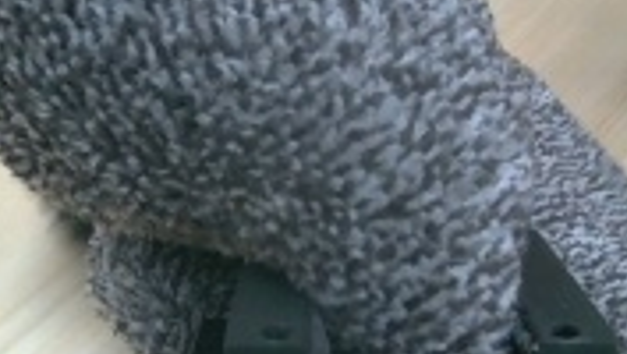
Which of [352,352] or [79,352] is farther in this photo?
[79,352]

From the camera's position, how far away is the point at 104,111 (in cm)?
8.0

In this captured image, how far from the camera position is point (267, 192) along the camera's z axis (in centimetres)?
7.9

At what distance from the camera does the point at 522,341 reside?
0.244 ft

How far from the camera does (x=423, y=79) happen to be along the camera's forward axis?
0.077 m

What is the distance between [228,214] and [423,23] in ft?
0.093

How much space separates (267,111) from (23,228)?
0.412ft

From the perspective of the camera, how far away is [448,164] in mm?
77

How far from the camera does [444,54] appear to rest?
0.078 m

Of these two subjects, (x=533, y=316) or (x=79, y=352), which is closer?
(x=533, y=316)

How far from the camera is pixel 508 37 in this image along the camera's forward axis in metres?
0.253

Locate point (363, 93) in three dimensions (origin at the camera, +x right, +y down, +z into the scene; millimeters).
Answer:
(5, -8, 76)

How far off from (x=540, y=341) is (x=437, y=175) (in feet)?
0.061

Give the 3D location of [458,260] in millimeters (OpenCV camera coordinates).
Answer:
(14, 8, 75)

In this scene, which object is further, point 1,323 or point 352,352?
point 1,323

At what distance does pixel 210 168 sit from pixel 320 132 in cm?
1.3

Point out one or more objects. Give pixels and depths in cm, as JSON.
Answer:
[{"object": "grey cloth", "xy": [274, 139], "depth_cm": 7.7}]

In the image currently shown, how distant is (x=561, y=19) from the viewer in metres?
0.263
